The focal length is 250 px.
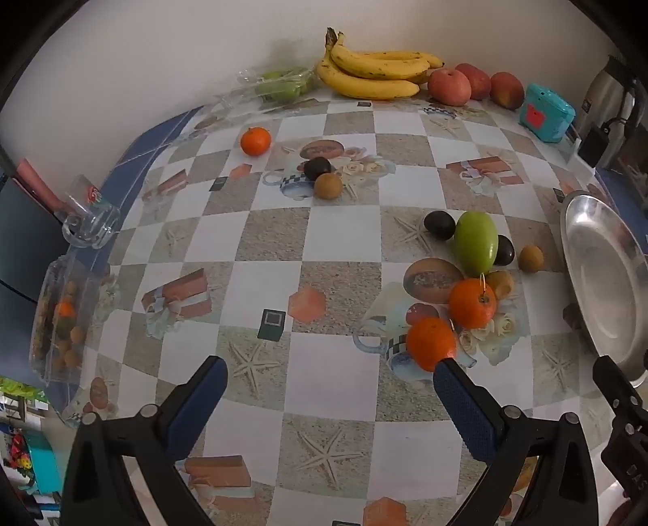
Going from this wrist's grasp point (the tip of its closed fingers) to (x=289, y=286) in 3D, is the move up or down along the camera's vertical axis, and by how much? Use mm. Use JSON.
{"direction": "up", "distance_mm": 33}

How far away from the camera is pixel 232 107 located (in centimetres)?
37.7

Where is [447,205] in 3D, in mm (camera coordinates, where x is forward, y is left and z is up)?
(213, -116, 77)

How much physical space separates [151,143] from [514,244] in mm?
696

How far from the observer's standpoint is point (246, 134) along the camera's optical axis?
0.849 ft

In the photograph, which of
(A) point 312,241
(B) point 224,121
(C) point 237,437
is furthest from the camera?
(B) point 224,121

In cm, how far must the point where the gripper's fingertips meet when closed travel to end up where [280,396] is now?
7.0

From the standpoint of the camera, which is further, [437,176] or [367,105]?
[367,105]

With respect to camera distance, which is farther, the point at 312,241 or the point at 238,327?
the point at 312,241

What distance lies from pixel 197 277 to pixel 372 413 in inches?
7.77

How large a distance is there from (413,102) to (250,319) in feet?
1.25

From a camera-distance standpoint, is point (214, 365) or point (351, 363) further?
point (351, 363)

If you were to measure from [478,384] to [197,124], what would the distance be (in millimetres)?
592

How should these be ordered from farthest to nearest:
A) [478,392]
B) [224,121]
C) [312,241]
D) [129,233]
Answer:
1. [224,121]
2. [129,233]
3. [312,241]
4. [478,392]

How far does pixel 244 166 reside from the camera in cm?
27.9

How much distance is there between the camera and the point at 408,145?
25.2 centimetres

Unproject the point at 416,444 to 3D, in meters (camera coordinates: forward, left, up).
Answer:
(0.140, -0.062, -0.112)

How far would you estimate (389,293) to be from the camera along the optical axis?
0.617 feet

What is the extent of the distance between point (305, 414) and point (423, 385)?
8.6 centimetres

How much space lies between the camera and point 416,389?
6.16 inches

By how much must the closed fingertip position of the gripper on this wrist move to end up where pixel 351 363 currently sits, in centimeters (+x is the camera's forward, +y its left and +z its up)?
(4.0, -1.7, -2.1)

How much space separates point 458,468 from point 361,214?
0.23 metres

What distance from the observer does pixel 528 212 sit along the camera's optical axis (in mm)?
197

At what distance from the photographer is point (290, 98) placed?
33.2cm

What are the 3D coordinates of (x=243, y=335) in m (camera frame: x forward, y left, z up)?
(0.191, 0.068, -0.041)

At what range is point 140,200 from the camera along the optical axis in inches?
11.90

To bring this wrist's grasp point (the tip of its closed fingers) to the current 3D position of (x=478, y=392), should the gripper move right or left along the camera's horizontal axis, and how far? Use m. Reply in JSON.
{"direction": "right", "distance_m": 0.054}
